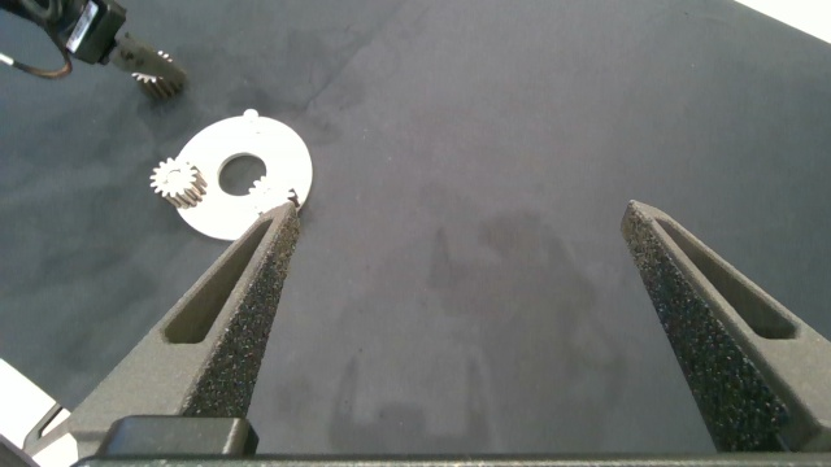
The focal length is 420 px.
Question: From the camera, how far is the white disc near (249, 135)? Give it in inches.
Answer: 17.0 inches

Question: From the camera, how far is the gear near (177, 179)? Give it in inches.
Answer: 15.8 inches

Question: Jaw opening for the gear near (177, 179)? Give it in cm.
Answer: 5.1 centimeters

